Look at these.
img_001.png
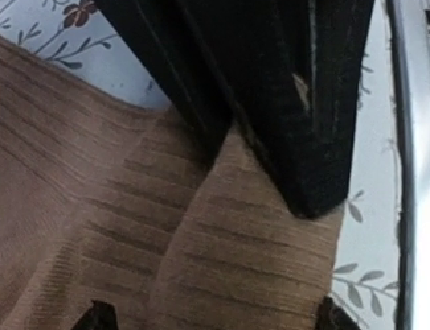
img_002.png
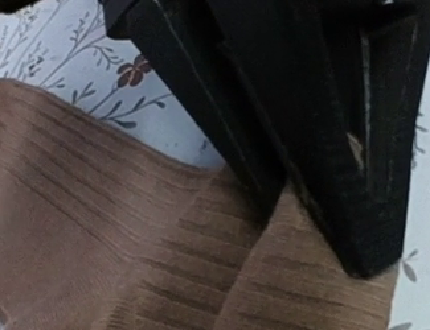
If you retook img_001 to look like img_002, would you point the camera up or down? up
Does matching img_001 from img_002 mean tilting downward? yes
